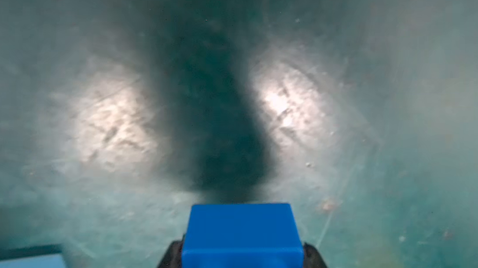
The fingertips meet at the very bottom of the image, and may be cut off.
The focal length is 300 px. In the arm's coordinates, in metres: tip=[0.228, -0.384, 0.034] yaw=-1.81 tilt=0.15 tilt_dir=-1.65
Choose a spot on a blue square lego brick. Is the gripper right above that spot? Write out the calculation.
Blue square lego brick: at (240, 236)
Spot straight below the gripper: (243, 262)
Gap right in the image ≈ -0.001 m
Gap up in the image ≈ 0.022 m
Image right, in the arm's axes = (cos(yaw), sin(yaw)) = (cos(-1.81), sin(-1.81)) = (-0.237, -0.972)
Image up, in the arm's axes = (-sin(yaw), cos(yaw)) = (0.972, -0.237)
Move = gap right · image right + gap up · image up = -0.001 · (-0.237, -0.972) + 0.022 · (0.972, -0.237) = (0.022, -0.004) m
New position = tip + move = (0.228, -0.384) + (0.022, -0.004) = (0.250, -0.388) m
Length of the move = √(0.022² + (-0.004)²) = 0.022 m
Lined up (within 0.02 m)? 0.022 ≥ 0.02, so no
